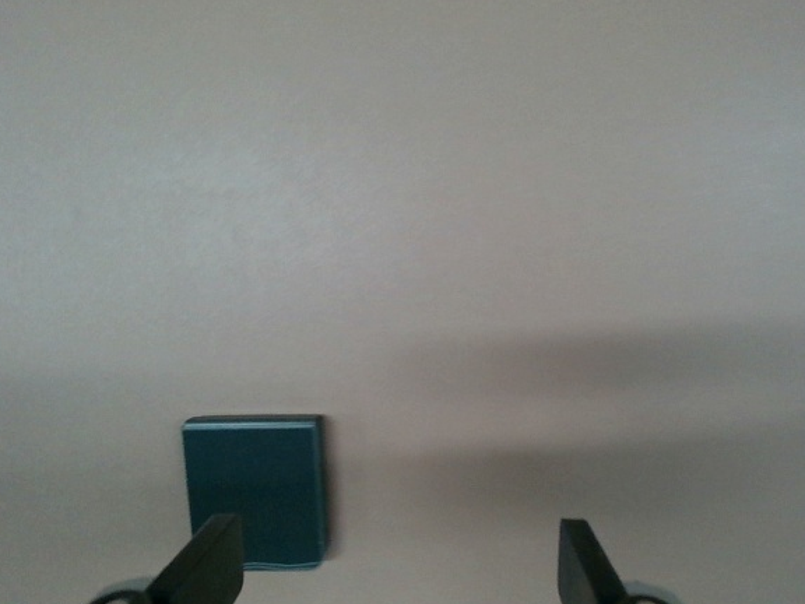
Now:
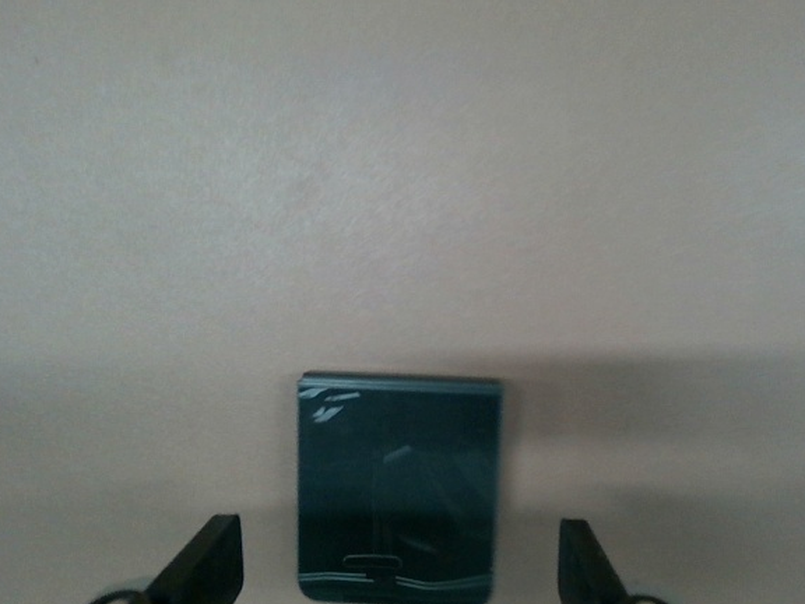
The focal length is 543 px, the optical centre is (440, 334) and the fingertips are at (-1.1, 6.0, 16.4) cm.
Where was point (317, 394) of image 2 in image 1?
[197, 434]
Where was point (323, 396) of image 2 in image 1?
[201, 436]
